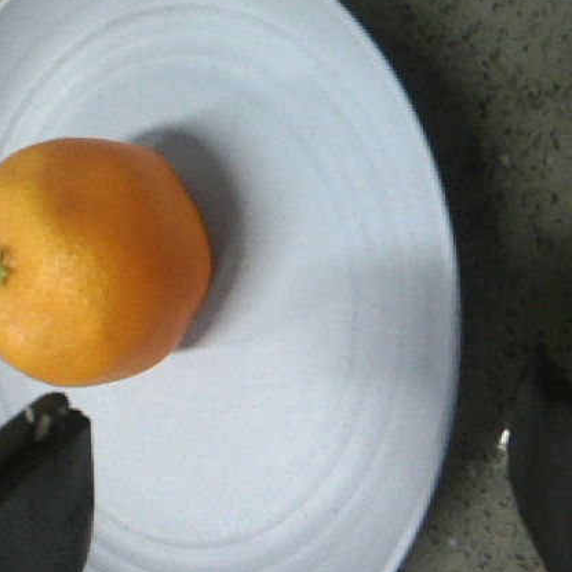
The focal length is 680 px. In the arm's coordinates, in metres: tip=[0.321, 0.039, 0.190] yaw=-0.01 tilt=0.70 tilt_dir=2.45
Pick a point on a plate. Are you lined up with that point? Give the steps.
Plate: at (268, 461)
Going straight down, the gripper lands at: (422, 393)
Error right in the picture: about -0.060 m
Error up in the picture: about -0.027 m
Picture right, in the arm's axes = (cos(yaw), sin(yaw)) = (cos(-0.01), sin(-0.01)) = (1.000, -0.010)
Picture up, in the arm's axes = (-sin(yaw), cos(yaw)) = (0.010, 1.000)
Move = error right * picture right + error up * picture up = -0.060 * (1.000, -0.010) + (-0.027) * (0.010, 1.000) = (-0.060, -0.026) m
Target = tip + move = (0.321, 0.039) + (-0.060, -0.026) = (0.261, 0.013) m
Distance to move = sqrt((-0.060)^2 + (-0.026)^2) = 0.065 m
Lined up (within 0.02 m)? 0.065 >= 0.02, so no
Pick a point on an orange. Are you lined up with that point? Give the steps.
Orange: at (87, 254)
Going straight down, the gripper lands at: (422, 393)
Error right in the picture: about -0.074 m
Error up in the picture: about 0.036 m
Picture right, in the arm's axes = (cos(yaw), sin(yaw)) = (cos(-0.01), sin(-0.01)) = (1.000, -0.010)
Picture up, in the arm's axes = (-sin(yaw), cos(yaw)) = (0.010, 1.000)
Move = error right * picture right + error up * picture up = -0.074 * (1.000, -0.010) + 0.036 * (0.010, 1.000) = (-0.074, 0.037) m
Target = tip + move = (0.321, 0.039) + (-0.074, 0.037) = (0.247, 0.076) m
Distance to move = sqrt((-0.074)^2 + 0.037^2) = 0.083 m
Lined up (within 0.02 m)? 0.083 >= 0.02, so no
